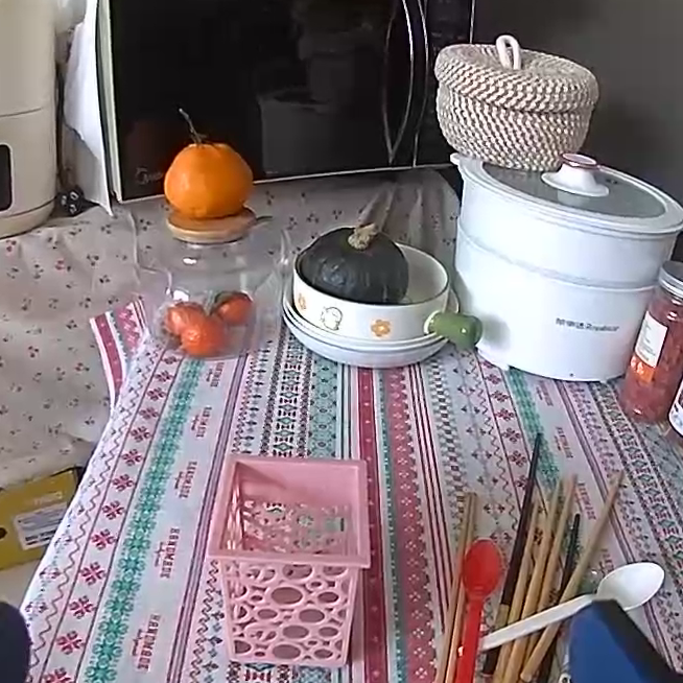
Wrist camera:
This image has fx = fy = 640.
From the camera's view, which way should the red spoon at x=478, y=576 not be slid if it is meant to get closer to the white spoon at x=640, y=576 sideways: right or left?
Left
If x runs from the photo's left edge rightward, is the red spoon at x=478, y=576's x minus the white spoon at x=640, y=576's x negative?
Yes
